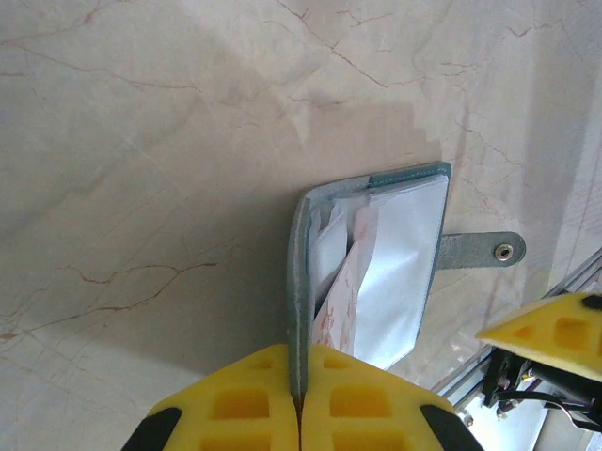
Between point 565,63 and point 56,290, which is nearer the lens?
point 56,290
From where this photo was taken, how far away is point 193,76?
about 3.6 inches
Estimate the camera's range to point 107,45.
about 3.0 inches
